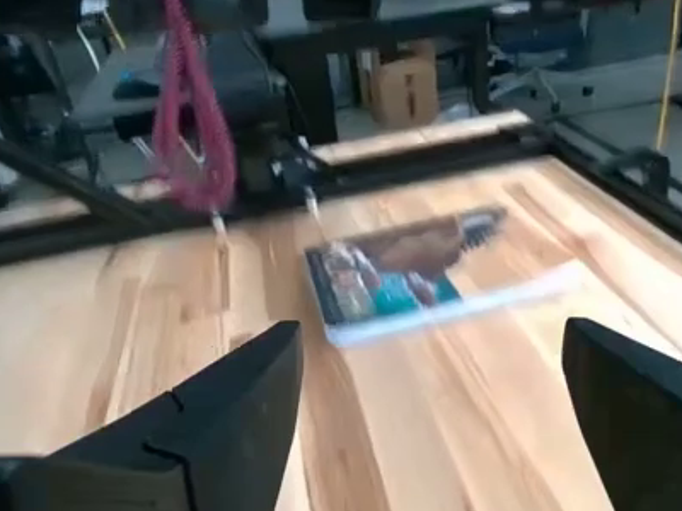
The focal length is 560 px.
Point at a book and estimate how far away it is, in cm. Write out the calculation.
Pixel: (420, 273)
Endpoints: (317, 299), (552, 240)
Apparent size = sqrt((552 - 317)^2 + (299 - 240)^2) = 242 px
True size ≈ 22.0 cm
Distance = focal length * true size / apparent size = 560 * 22.0 / 242 = 50.9 cm
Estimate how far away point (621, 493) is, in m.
0.085
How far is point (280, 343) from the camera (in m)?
0.091
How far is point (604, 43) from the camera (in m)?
3.479
